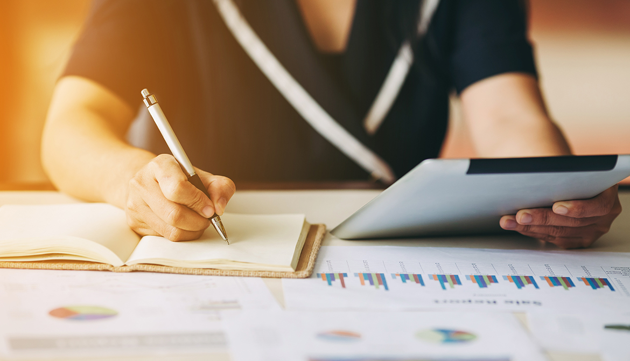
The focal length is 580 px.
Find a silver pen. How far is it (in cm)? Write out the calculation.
Pixel: (180, 153)
Edge pixels: (143, 89), (229, 244)
Size in pixels = √((229 − 143)² + (244 − 89)²) = 177 px
True size ≈ 13.0 cm
Depth = focal length × true size ÷ size in pixels = 580 × 13.0 ÷ 177 = 42.6 cm
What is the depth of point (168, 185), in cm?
40.2
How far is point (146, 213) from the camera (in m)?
0.43
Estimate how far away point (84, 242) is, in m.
0.39
